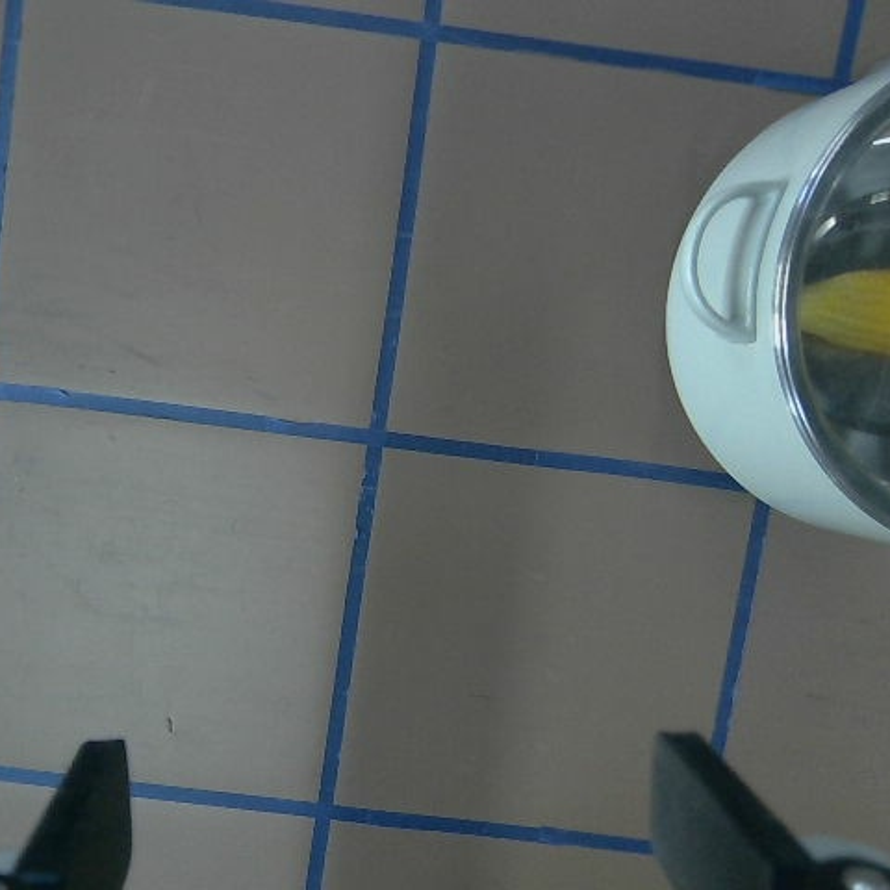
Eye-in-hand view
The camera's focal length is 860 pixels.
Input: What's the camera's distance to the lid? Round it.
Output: 0.45 meters
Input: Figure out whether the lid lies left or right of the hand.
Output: right
